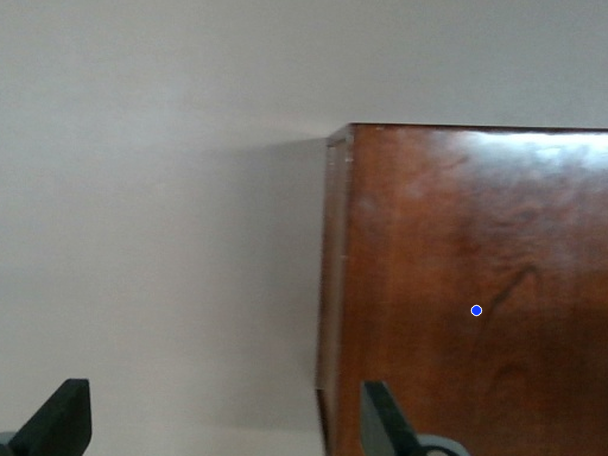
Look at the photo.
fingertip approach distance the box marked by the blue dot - 23 cm
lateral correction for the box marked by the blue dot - right
